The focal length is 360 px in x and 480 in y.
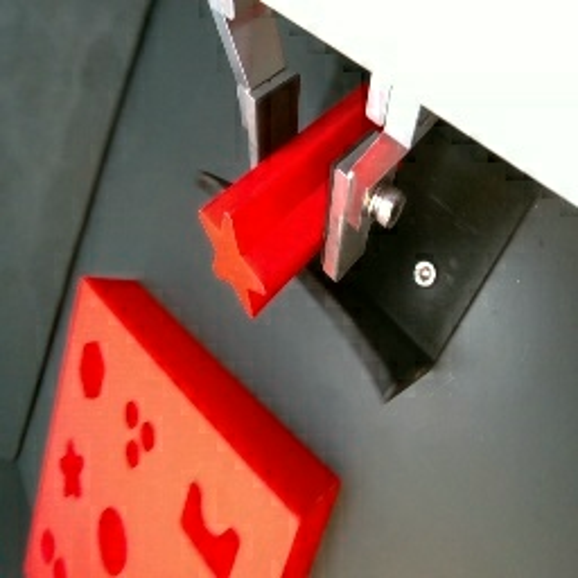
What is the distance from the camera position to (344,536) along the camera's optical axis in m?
0.208

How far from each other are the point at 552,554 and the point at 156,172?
32.7 cm

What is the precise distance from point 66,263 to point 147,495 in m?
0.246

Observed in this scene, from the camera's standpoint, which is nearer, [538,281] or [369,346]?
[369,346]

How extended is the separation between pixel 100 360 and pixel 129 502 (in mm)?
97

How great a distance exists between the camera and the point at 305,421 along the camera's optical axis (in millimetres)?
225

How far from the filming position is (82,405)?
0.924ft

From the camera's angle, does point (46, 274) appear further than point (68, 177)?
Yes

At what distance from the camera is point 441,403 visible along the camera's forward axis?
18.1 cm

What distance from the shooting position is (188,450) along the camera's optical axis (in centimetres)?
21.2

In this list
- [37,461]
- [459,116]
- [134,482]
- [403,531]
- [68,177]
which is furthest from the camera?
[37,461]

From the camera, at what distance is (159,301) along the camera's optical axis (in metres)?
0.308

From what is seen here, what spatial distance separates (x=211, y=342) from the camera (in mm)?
272

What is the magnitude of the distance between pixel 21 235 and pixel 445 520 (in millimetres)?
426

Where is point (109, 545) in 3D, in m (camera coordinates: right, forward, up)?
(-0.132, 0.268, -0.146)

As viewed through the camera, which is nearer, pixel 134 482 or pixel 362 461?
pixel 362 461

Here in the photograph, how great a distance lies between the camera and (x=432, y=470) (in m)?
0.182

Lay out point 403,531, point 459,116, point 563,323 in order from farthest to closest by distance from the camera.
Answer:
point 403,531 → point 563,323 → point 459,116

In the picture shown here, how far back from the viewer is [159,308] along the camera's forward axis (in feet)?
0.987

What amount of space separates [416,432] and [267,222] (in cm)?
12.2

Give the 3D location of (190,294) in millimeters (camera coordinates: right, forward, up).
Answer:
(-74, 286, -2)

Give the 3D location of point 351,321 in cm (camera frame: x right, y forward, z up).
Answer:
(2.8, 14.6, -0.9)

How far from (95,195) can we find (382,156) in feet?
1.144
